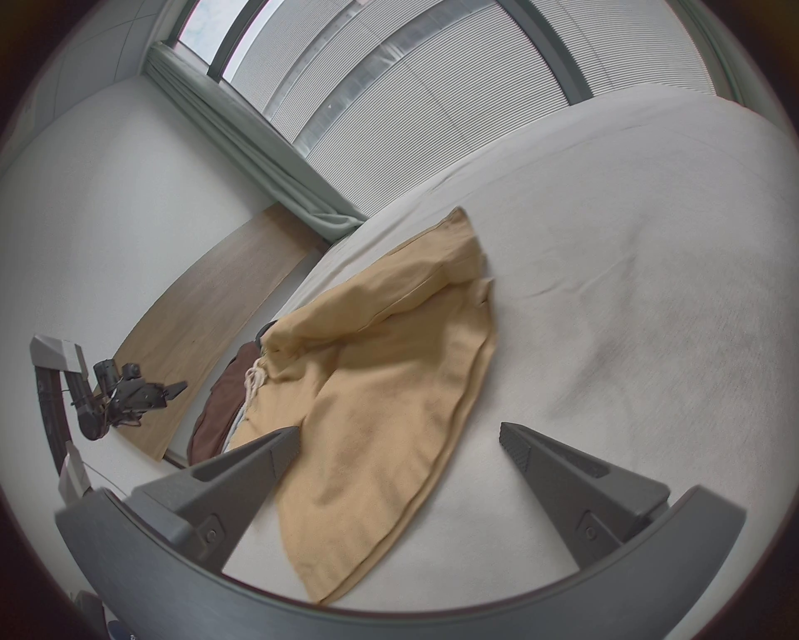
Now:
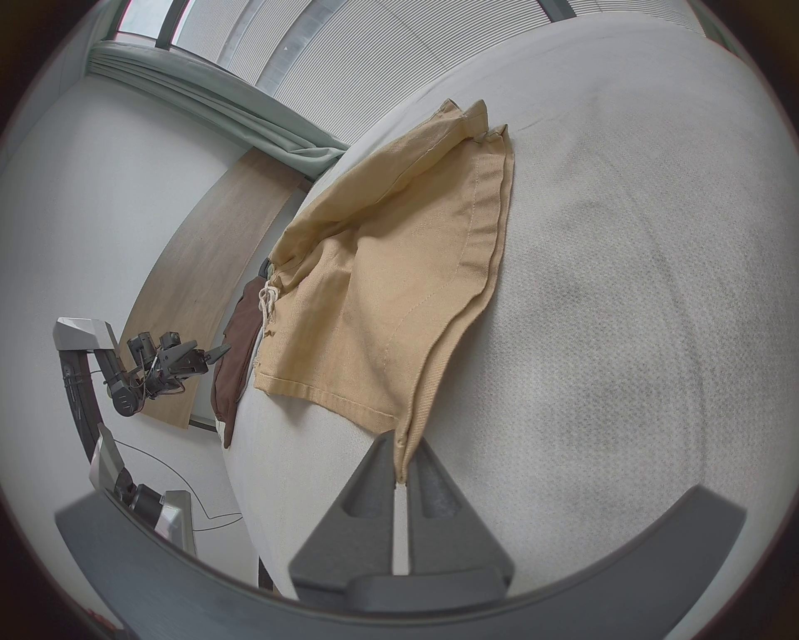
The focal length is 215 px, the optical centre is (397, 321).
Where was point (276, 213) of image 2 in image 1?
[288, 271]
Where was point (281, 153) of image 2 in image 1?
[303, 214]
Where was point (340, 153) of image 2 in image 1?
[357, 223]
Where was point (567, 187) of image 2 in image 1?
[562, 435]
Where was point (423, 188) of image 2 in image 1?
[404, 358]
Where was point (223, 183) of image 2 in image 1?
[244, 231]
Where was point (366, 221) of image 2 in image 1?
[346, 362]
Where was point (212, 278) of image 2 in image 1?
[214, 323]
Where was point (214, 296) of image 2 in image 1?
[212, 341]
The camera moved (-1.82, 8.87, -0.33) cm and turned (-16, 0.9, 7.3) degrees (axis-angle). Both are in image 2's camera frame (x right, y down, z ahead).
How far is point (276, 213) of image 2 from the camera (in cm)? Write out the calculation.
In image 1: (288, 271)
Lens distortion: too large to triangulate
Estimated depth: about 101.0 cm
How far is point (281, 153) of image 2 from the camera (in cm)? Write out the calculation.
In image 1: (303, 214)
Lens distortion: too large to triangulate
Estimated depth: about 90.4 cm
